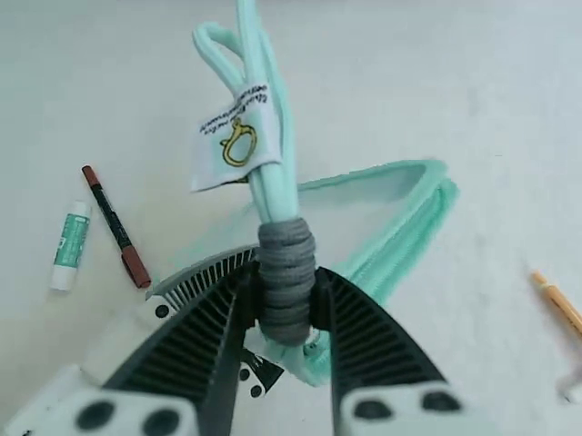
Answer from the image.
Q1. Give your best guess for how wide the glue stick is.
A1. 2.2 cm

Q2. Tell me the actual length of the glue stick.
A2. 8.1 cm

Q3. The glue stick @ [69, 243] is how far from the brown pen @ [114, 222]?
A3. 4.0 cm

